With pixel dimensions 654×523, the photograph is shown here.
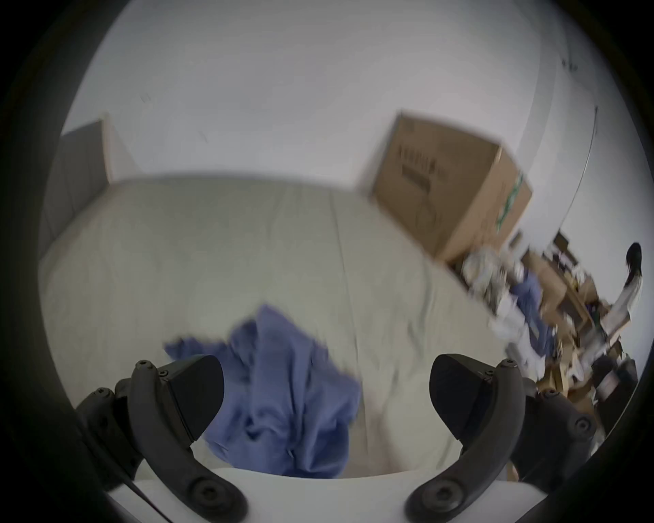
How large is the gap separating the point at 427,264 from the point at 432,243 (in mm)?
196

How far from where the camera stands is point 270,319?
9.77 inches

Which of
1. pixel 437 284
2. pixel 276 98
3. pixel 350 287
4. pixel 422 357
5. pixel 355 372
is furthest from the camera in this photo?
pixel 276 98

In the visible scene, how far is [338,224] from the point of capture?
1.765ft

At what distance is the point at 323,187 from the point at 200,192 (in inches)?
19.15

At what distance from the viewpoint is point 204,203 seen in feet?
1.440

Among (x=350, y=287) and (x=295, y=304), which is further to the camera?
(x=350, y=287)

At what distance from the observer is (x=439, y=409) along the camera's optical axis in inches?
2.38

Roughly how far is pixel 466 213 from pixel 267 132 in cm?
82.4

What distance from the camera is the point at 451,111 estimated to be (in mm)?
705

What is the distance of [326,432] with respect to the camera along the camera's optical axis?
0.152 metres

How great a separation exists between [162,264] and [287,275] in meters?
0.234

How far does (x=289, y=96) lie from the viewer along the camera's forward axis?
1.905ft

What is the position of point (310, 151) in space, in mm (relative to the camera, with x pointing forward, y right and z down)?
(775, -76, -501)

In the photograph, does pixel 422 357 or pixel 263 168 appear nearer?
pixel 422 357

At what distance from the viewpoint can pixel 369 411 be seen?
0.644 ft

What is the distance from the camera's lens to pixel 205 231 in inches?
14.17

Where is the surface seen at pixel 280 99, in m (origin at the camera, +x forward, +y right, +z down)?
(0.582, -0.190, -0.654)

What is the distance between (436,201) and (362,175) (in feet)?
1.370

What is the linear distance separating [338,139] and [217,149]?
1.772ft

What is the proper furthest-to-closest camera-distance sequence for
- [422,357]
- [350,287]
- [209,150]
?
1. [209,150]
2. [350,287]
3. [422,357]

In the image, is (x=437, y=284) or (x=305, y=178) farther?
(x=305, y=178)

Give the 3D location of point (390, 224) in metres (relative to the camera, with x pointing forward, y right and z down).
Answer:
(0.660, 0.224, -0.134)
